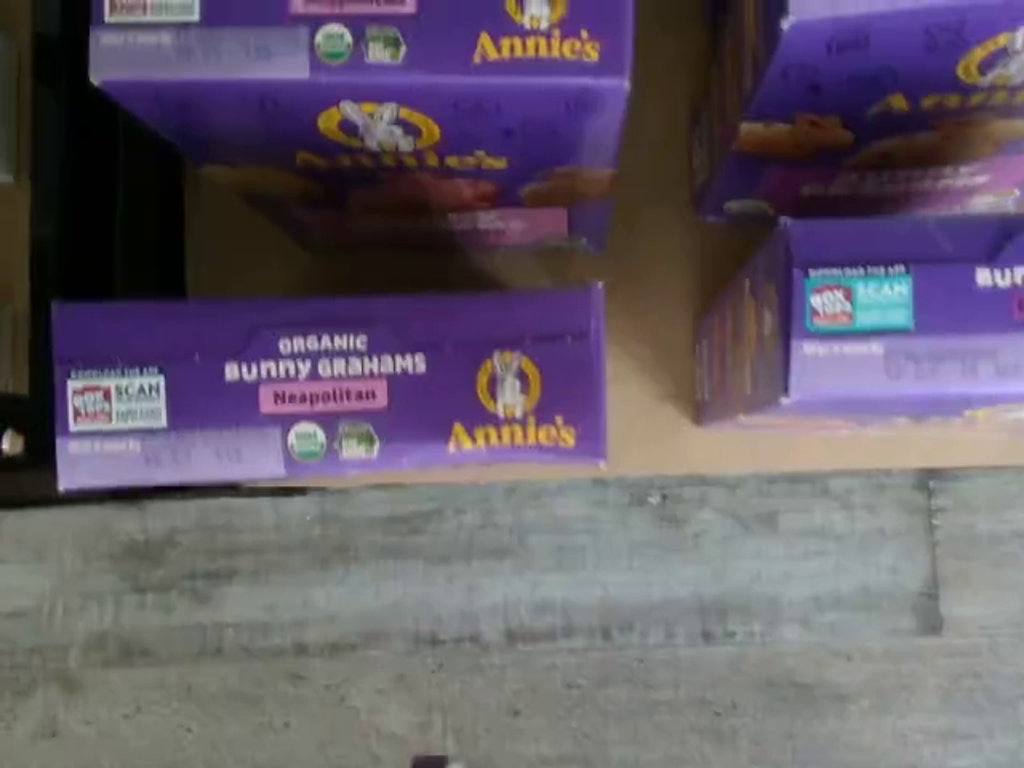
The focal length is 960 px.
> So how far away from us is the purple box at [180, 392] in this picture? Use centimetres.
I'd say 23.7 cm.
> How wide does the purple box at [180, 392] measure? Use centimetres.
My estimate is 4.3 cm.
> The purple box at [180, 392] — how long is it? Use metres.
About 0.135 m, I think.
